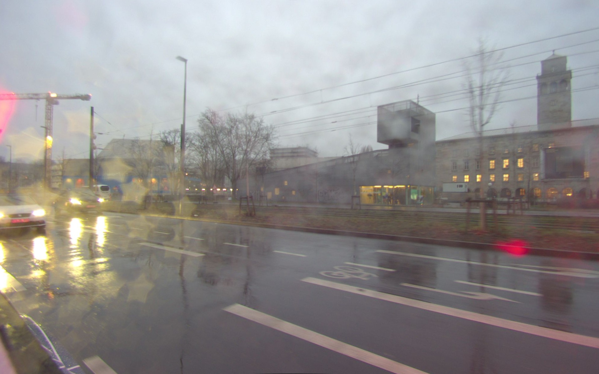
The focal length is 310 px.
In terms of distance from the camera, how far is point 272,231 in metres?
11.0

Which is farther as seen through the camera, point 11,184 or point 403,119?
point 11,184

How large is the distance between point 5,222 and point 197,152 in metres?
54.6

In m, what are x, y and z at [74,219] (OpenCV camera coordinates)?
(-12.00, 1.78, 16.94)

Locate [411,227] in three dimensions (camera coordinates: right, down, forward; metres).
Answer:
(4.06, 1.41, 10.78)

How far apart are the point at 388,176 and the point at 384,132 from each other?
19.6 ft

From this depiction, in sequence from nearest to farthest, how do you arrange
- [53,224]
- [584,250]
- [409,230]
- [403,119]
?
[584,250]
[409,230]
[53,224]
[403,119]

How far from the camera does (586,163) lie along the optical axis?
1601 inches

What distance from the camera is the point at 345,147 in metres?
24.3

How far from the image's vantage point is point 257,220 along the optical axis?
46.3 feet

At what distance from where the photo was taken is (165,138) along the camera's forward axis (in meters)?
72.0

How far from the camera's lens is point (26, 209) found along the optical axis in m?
12.3

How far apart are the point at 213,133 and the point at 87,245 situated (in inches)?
2234

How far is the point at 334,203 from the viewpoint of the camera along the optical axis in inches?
1888

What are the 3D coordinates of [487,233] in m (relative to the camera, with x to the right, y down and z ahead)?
(5.48, 1.33, 8.85)

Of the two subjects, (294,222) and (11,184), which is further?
(11,184)

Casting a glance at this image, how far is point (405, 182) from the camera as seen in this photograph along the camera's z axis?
40.4m

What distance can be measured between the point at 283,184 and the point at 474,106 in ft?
155

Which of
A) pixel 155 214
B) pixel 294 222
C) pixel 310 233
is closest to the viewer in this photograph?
pixel 310 233

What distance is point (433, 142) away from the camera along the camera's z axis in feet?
152

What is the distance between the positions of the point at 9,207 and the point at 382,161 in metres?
38.6

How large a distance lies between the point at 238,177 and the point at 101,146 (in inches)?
1790
